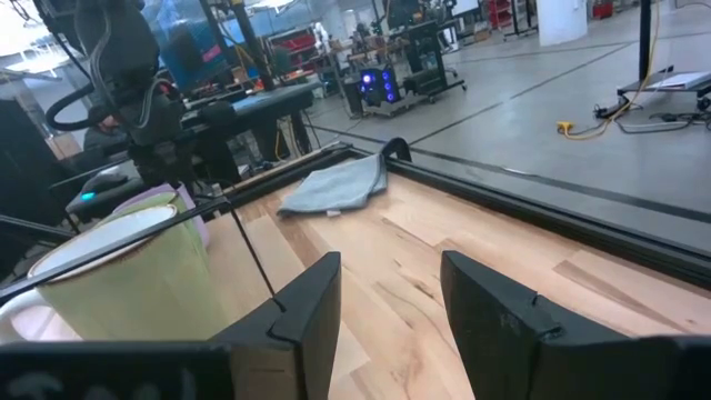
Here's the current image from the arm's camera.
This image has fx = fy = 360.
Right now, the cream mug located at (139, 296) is 0.184 m from the gripper tips.
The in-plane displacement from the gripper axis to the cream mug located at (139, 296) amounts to 0.143 m to the left and 0.074 m down.
